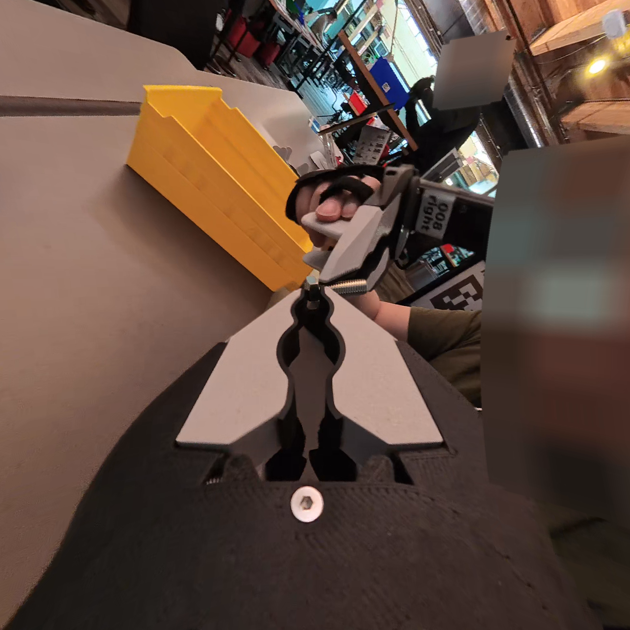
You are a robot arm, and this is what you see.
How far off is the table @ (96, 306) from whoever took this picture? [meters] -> Somewhere near 0.252m.
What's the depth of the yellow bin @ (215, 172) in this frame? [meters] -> It's about 0.341m away.
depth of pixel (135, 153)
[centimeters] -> Roughly 34.7cm.
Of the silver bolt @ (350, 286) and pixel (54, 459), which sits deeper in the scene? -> Pixel (54, 459) lies farther out.
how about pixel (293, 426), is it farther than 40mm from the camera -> yep
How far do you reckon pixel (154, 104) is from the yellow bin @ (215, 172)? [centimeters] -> It's about 10.3cm.
